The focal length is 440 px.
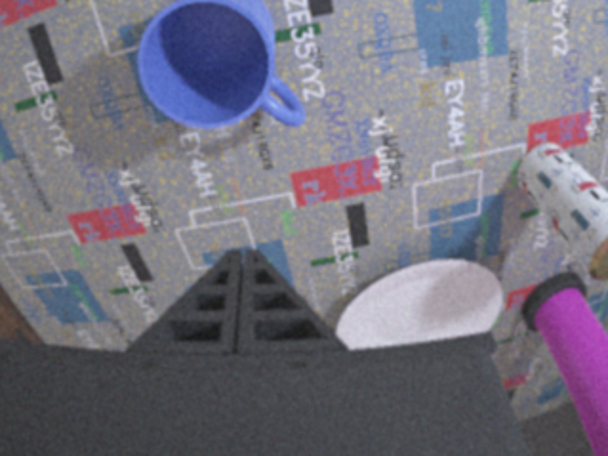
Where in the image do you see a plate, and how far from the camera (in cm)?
(424,306), 46.5 cm

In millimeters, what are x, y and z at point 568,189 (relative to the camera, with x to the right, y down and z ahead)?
(209, -22, 303)

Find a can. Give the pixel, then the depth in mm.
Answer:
(580,212), 285 mm

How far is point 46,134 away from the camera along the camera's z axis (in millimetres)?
318

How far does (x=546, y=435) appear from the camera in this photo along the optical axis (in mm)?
678

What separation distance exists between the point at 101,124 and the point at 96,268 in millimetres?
162

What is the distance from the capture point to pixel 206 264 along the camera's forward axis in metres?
0.41

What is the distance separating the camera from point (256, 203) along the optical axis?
14.66 inches

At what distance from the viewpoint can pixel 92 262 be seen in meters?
0.41

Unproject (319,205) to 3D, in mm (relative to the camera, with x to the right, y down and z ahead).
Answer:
(13, -20, 378)

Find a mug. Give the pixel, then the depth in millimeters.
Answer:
[214, 60], 290 millimeters

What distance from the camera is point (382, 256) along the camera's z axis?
42.0 cm

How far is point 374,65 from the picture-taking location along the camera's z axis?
12.01 inches

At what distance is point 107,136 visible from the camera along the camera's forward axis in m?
0.32
